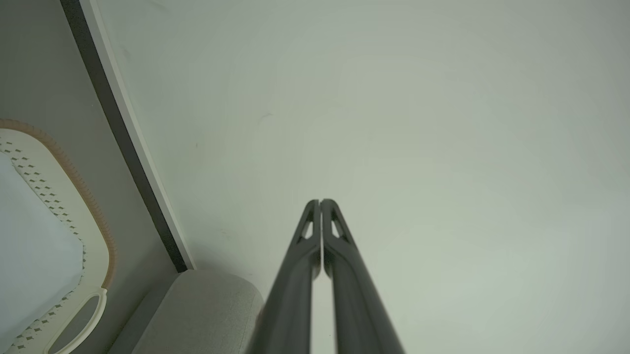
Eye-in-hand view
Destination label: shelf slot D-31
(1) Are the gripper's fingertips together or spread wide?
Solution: The gripper's fingertips are together.
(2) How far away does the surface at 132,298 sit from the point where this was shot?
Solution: 634 mm.
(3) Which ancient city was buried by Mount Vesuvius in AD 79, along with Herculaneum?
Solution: Pompeii was buried along with Herculaneum when Mount Vesuvius erupted in AD 79.
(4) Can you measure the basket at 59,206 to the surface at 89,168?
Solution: 191 mm.
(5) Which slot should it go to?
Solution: It should go to slot D-31.
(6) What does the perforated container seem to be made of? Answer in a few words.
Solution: Pale plastic
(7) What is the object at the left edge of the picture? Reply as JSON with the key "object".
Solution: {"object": "basket"}
